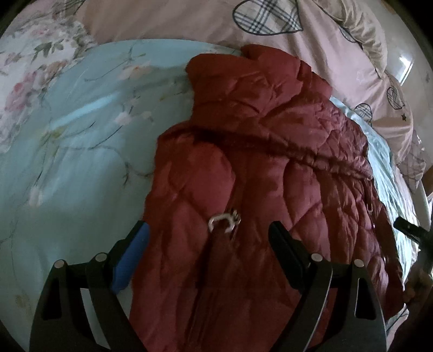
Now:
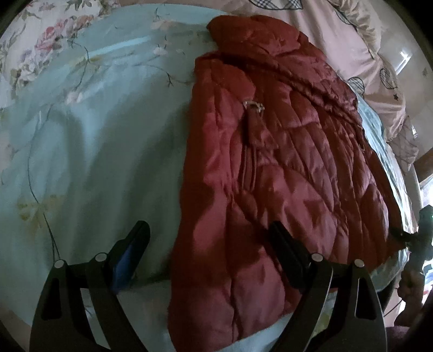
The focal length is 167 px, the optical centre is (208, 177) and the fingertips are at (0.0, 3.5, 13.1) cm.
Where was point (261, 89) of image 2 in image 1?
[242, 179]
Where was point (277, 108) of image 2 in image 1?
[260, 214]
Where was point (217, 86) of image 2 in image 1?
[174, 201]
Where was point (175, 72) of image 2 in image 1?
[135, 158]
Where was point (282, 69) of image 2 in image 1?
[275, 141]
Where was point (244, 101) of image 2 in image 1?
[210, 218]
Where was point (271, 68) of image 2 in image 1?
[259, 140]
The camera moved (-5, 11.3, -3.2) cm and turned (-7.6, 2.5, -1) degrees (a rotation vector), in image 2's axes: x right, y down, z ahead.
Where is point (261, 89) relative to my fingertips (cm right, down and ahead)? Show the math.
Match in image 1: (242, 179)
Lens distortion: too large to triangulate
Depth ≈ 22.3 cm
Right of the camera ≈ 8.1 cm
Down from the camera ≈ -13.5 cm
From the fingertips = (right, down, depth) - fingertips = (8.1, -13.5, 22.3) - (0.0, 3.5, 13.1) = (8.1, -17.0, 9.2) cm
Between the fingers? no
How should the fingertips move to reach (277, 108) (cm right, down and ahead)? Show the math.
Match in image 1: (260, 214)
Lens distortion: too large to triangulate
Depth ≈ 21.1 cm
Right of the camera ≈ 9.9 cm
Down from the camera ≈ -9.8 cm
From the fingertips = (right, down, depth) - fingertips = (9.9, -9.8, 21.1) - (0.0, 3.5, 13.1) = (9.9, -13.3, 8.0) cm
Between the fingers? no
